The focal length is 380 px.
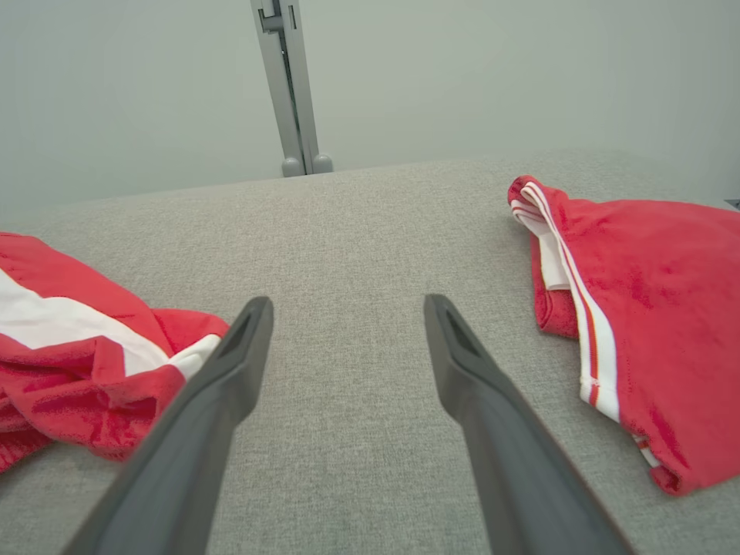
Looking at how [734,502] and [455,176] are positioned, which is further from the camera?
[455,176]

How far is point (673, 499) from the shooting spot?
18.2cm

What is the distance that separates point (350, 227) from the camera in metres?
0.341

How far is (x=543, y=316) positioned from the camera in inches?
9.80

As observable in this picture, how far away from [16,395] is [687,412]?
31.8 centimetres

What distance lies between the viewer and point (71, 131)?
27.88 inches

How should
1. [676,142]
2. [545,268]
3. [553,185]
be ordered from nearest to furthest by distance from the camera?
[545,268], [553,185], [676,142]

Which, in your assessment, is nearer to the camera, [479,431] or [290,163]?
[479,431]

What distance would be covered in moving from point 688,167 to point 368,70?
73.8 centimetres

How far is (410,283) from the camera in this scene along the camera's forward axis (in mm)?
281

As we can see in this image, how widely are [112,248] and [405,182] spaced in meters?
0.300

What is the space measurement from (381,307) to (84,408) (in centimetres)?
17.8

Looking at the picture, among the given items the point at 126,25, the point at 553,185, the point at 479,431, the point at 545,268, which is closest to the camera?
the point at 479,431

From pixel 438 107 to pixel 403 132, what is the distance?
8.2 centimetres

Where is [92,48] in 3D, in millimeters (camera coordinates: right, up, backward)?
(-500, 414, -624)

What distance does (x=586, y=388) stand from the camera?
20.2 centimetres

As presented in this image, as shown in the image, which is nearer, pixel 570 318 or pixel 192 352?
pixel 192 352

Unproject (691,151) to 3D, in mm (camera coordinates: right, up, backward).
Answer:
(689, 270, -852)

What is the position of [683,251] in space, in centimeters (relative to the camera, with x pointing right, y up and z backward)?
(19.9, 1.6, -25.5)

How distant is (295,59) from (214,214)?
1.491 ft

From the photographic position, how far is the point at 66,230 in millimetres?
373

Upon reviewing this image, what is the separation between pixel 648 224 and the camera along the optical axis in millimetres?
273

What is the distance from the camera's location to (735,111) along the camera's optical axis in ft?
2.614
